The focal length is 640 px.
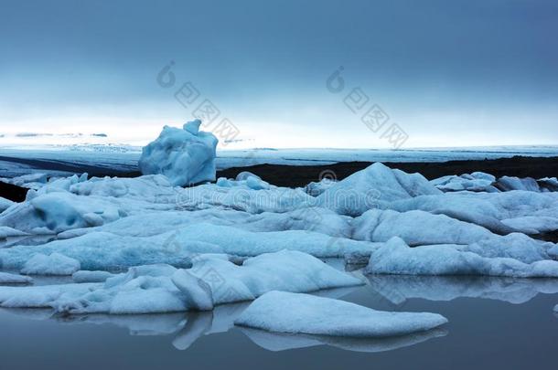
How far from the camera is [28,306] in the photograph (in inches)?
187

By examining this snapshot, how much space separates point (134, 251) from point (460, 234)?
12.5 ft

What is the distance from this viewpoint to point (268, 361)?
337 centimetres

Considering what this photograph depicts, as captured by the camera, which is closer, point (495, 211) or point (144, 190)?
point (495, 211)

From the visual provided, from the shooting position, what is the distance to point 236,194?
1373 cm

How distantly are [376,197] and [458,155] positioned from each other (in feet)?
173

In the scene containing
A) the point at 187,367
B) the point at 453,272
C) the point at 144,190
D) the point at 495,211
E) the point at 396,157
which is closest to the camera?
the point at 187,367

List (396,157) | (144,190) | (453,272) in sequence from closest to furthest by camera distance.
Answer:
(453,272) < (144,190) < (396,157)

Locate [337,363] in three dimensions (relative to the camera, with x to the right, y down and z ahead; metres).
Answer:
(0.30, 0.92, 3.31)

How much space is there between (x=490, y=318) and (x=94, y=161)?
54.3 metres

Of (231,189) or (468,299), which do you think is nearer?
(468,299)

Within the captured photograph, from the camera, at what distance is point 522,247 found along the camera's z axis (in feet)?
21.8

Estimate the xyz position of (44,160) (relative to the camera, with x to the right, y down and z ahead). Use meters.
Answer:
(-19.19, -2.02, 52.56)

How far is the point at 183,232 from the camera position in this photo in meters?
7.94

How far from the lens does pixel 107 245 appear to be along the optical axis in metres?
6.91

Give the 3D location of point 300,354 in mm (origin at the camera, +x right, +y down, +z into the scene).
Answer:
(116, 918, 3469)

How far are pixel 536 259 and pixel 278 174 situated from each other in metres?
21.2

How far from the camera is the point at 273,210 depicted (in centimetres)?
1144

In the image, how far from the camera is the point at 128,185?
1492cm

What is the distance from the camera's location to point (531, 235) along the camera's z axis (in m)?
9.27

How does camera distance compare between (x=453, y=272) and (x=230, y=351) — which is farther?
(x=453, y=272)

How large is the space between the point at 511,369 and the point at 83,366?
2145mm

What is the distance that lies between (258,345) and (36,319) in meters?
1.67
